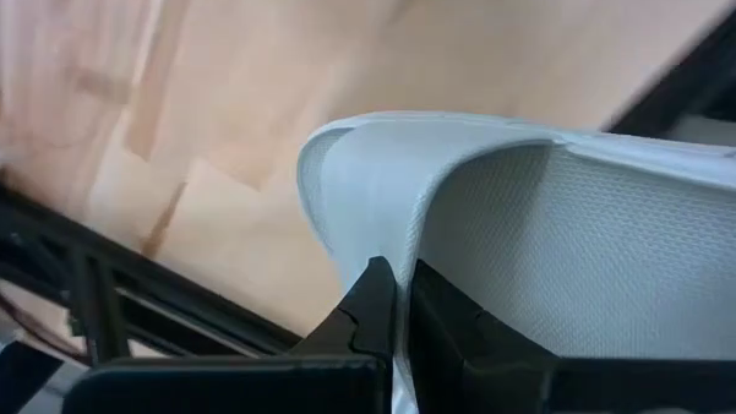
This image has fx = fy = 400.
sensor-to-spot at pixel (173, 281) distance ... 309 millimeters
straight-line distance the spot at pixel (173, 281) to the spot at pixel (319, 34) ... 218 millimeters
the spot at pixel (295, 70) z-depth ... 224 millimeters
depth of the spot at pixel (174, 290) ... 304 millimeters
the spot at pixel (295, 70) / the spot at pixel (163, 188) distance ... 129 millimeters
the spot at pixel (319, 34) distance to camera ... 213 millimeters
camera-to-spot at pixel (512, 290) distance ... 135 millimeters
